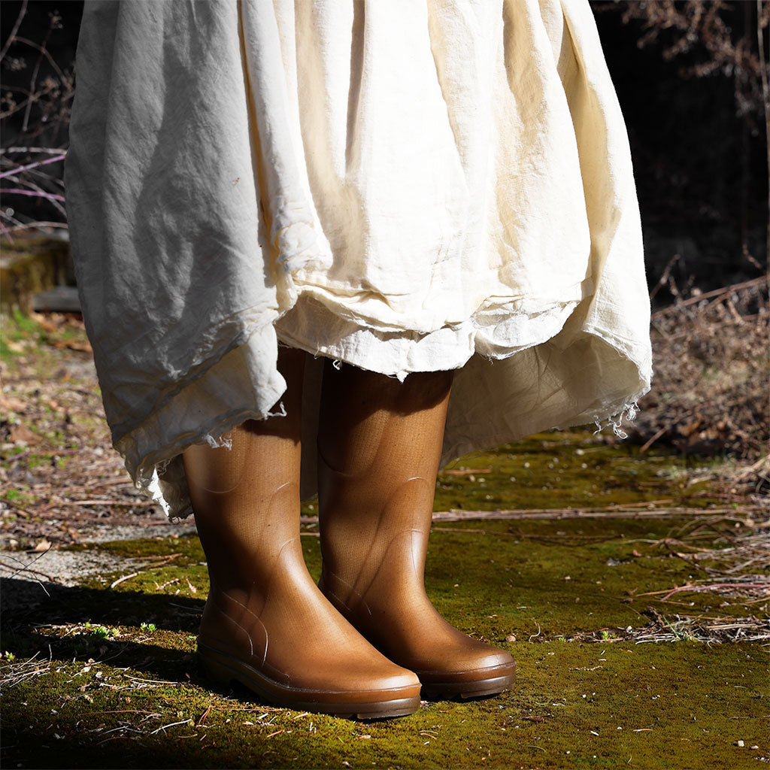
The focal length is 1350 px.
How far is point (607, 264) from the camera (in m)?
1.308
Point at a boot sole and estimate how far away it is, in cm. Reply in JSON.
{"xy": [299, 696], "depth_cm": 123.5}
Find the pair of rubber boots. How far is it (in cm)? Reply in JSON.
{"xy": [359, 553], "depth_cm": 132.0}
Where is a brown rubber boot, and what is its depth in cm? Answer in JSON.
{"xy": [277, 580], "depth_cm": 125.6}
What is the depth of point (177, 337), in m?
1.150
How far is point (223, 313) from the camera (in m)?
1.125
